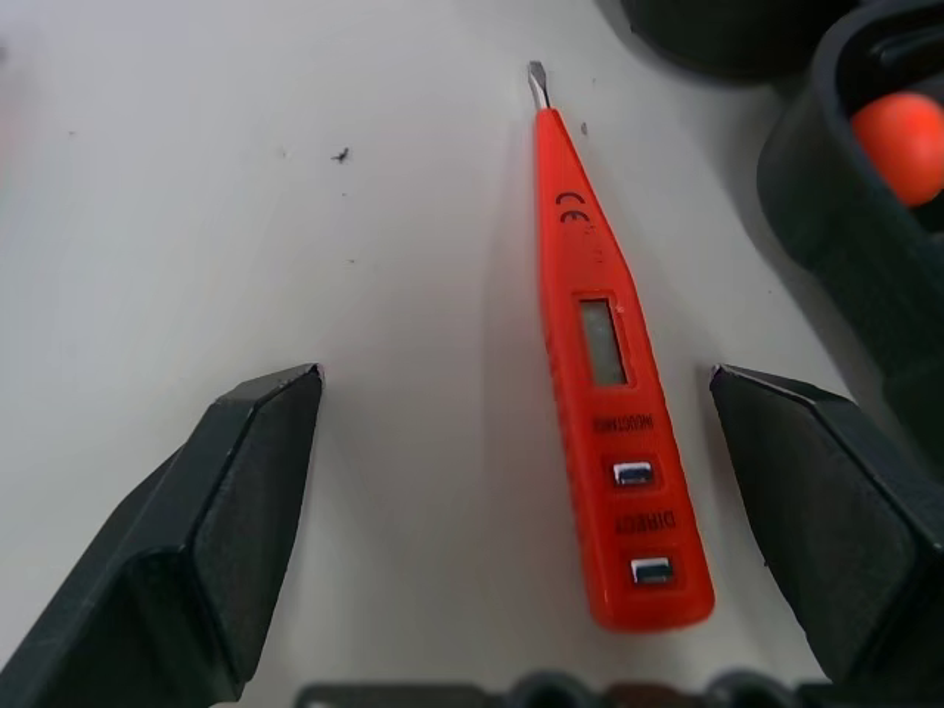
what is distance of the slim orange screwdriver to the camera
I need it in mm.
Answer: 79mm
Is the slim orange screwdriver more than 30mm in width? Answer yes or no.
Answer: No
